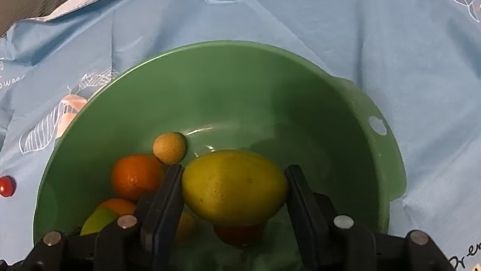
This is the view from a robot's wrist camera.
Measured along its longest side, the yellow lemon is about 4 cm.
